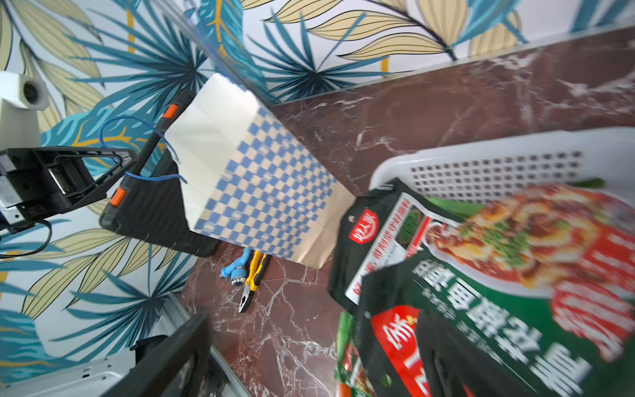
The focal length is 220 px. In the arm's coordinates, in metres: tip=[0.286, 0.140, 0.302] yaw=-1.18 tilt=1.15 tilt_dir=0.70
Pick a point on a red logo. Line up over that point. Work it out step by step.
Red logo: pixel (364, 230)
Where the gripper would land: (438, 345)
Gap right in the image ~ -0.037 m
Gap up in the image ~ 0.118 m
Image right, in the arm's axes = (cos(yaw), sin(yaw)) = (cos(-1.18), sin(-1.18)) = (0.381, -0.925)
Image up, in the arm's axes = (-sin(yaw), cos(yaw)) = (0.925, 0.381)
Move = gap right * image right + gap up * image up = -0.037 * (0.381, -0.925) + 0.118 * (0.925, 0.381) = (0.095, 0.079) m
Goal = tip + move = (0.286, 0.140) + (0.095, 0.079) = (0.381, 0.219) m
Distance to move = sqrt(0.095**2 + 0.079**2) = 0.124 m
Lined up already (within 0.02 m)? 0.124 >= 0.02, so no
